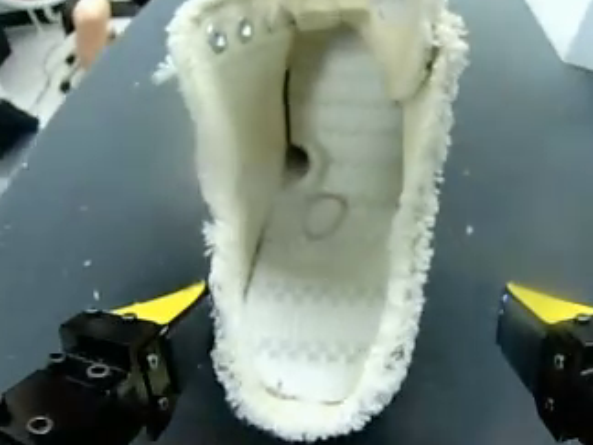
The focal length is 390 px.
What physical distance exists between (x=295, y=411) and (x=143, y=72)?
24.6 centimetres

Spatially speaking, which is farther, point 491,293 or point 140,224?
point 140,224

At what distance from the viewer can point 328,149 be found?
197 millimetres

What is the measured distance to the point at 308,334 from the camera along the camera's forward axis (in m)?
0.145

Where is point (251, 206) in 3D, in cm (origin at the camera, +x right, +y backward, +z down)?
(-1.8, -15.5, -0.6)

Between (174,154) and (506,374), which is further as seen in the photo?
(174,154)

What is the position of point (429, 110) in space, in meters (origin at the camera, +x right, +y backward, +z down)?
(0.038, -0.105, -0.032)

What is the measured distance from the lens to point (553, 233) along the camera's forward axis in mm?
175

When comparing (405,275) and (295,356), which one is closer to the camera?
(405,275)

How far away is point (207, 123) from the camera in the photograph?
0.397 feet

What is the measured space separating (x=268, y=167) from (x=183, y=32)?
0.074 metres

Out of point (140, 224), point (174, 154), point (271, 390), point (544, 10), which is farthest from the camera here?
point (544, 10)

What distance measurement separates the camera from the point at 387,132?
7.83 inches

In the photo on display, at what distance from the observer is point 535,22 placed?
0.961 ft

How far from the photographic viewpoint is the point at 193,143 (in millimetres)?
215

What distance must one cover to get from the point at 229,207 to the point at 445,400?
0.112 metres

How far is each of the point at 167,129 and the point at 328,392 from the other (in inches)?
6.74

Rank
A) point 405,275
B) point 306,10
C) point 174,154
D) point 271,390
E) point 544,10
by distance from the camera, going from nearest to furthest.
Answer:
point 405,275, point 271,390, point 306,10, point 174,154, point 544,10

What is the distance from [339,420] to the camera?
0.098m

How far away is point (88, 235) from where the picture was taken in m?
0.184

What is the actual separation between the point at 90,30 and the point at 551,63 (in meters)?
1.211

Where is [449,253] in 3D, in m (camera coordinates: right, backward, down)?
(0.071, -0.174, 0.016)

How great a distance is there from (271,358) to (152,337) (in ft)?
0.221
